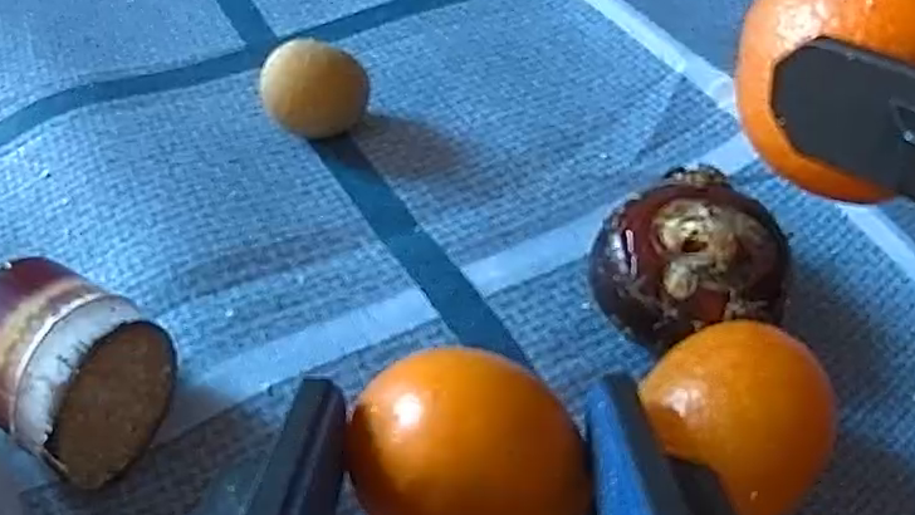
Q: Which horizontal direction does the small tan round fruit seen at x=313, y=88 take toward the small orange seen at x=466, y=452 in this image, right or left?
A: Right
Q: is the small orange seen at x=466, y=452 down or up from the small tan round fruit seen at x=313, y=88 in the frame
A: Down
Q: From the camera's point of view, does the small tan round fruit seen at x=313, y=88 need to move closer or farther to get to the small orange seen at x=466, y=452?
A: Closer
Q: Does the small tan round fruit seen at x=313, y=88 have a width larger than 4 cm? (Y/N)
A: N
